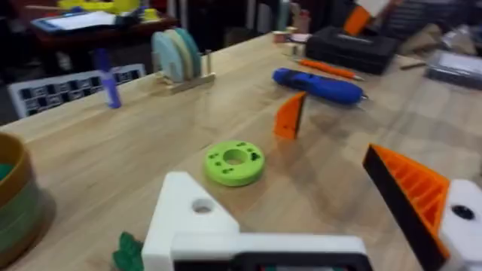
[request] teleop here, will the lime-green disc @ (235,157) fit between the pads at 6 centimetres open?
[reply] no
[request] What's the depth of the lime-green disc @ (235,157) in this frame in centimetres? Number only.
[reply] 43.1
